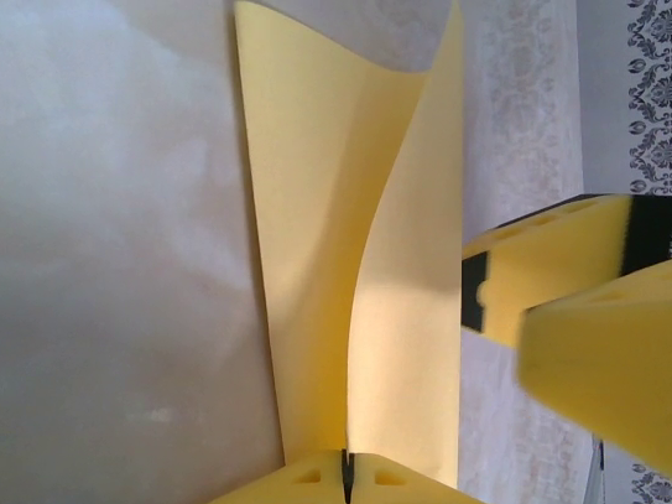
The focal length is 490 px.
Prompt: In the image, to point at the creased yellow paper sheet at pixel column 329, row 247, up or down for the end effector?
Response: up

Prompt: what's the forward distance to the creased yellow paper sheet at pixel column 329, row 247 from the fingertips along the gripper's pointing direction
Response: around 3.1 centimeters

Prompt: How far must I translate sideways so my jaws align with the creased yellow paper sheet at pixel column 329, row 247?
Response: left: 0.4 centimeters

